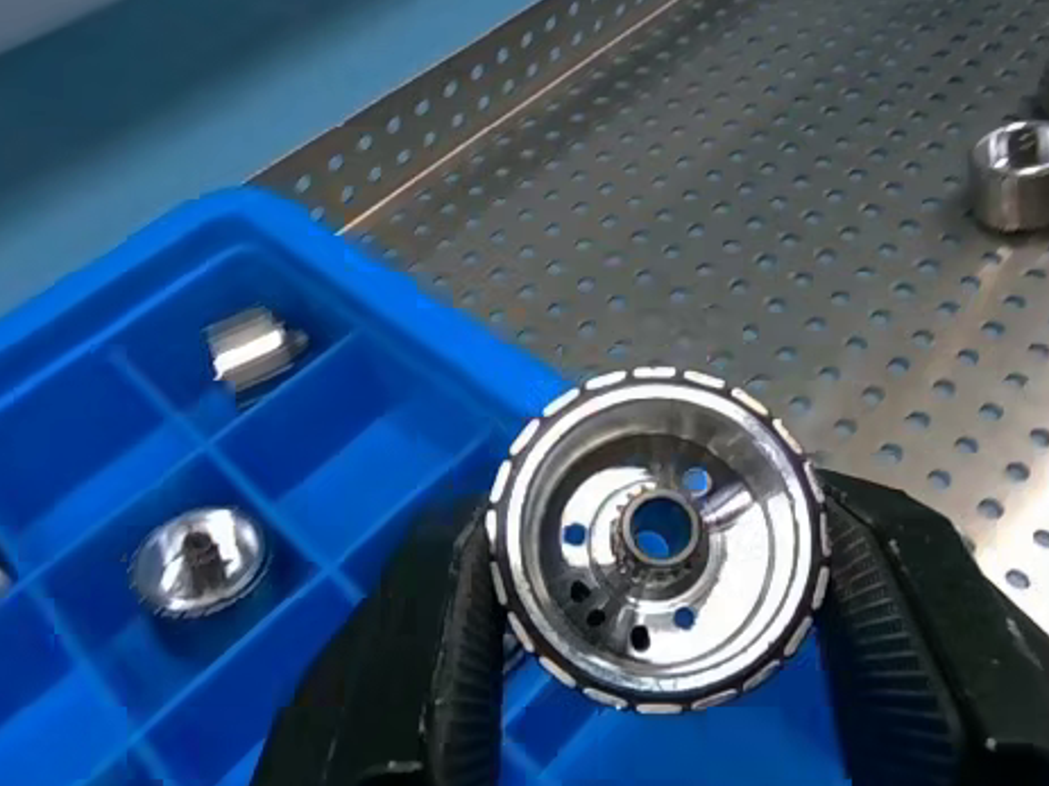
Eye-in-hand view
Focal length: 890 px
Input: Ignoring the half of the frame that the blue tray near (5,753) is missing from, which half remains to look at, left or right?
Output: left
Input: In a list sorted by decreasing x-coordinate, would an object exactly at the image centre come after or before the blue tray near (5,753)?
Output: before
